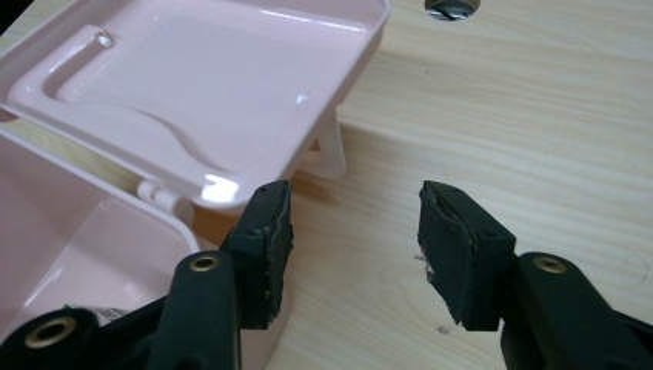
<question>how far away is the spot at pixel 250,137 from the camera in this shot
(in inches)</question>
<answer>About 7.1 in.</answer>
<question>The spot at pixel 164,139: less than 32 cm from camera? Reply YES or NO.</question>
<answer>YES.</answer>
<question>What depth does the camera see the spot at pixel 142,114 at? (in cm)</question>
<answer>About 19.5 cm.</answer>
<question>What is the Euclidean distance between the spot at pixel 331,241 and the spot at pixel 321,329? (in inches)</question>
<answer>About 2.3 in.</answer>
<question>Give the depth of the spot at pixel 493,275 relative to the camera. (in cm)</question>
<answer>About 7.1 cm.</answer>
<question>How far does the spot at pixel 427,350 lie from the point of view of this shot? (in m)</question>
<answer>About 0.202 m.</answer>
